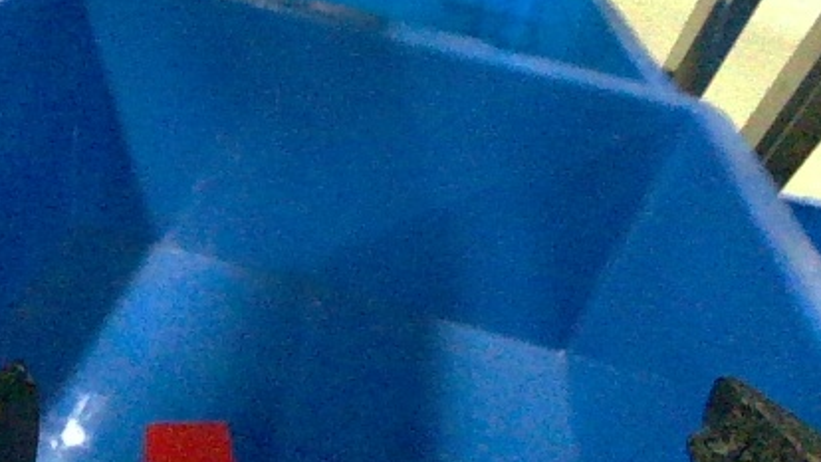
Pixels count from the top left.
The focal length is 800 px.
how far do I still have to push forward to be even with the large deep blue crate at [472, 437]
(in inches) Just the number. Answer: 9.0
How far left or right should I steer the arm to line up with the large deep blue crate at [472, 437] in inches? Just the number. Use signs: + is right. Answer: 3.1
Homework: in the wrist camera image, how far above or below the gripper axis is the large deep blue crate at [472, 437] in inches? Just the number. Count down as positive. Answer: 9.4
